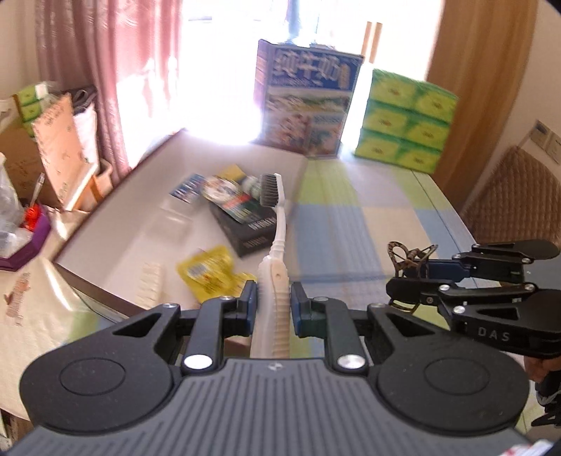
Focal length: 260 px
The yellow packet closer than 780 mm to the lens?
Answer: Yes.
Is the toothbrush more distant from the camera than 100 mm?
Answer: Yes.
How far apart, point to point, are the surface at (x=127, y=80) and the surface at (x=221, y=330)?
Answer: roughly 1626 mm
